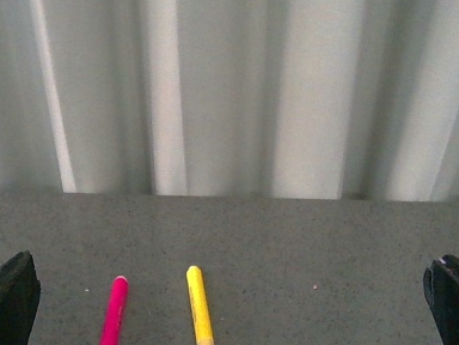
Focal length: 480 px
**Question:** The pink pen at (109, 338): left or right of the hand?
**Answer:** Left.

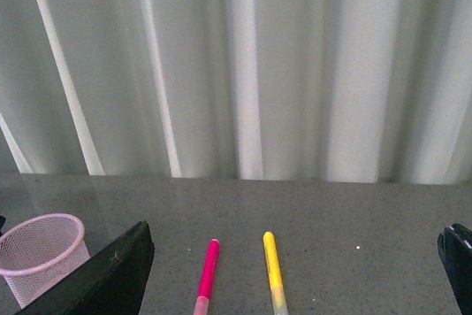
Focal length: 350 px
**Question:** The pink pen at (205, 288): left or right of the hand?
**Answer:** Left.

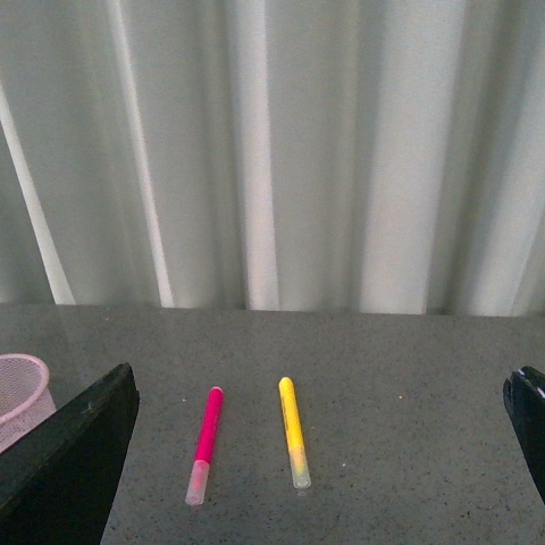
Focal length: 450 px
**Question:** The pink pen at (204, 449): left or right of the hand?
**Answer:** Left.

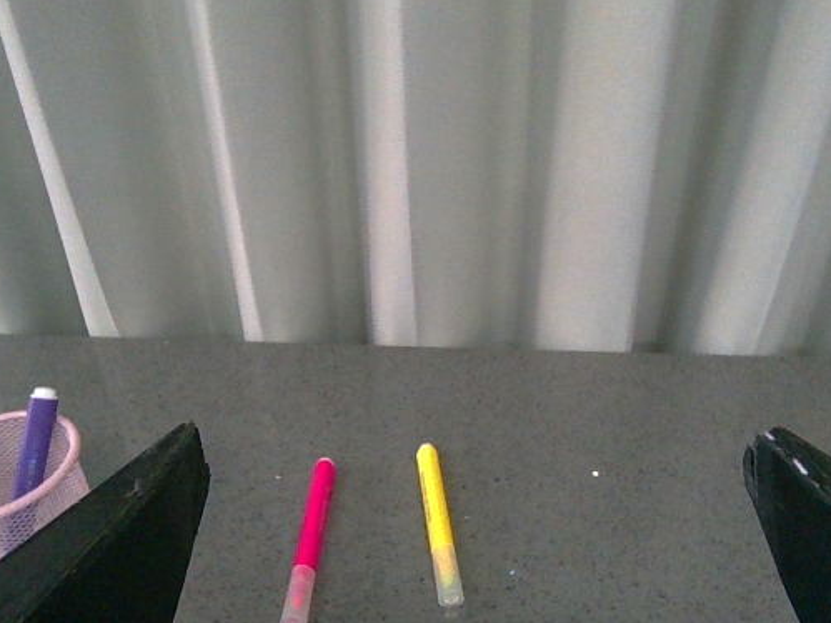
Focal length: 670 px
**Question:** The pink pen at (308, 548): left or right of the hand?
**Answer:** Left.

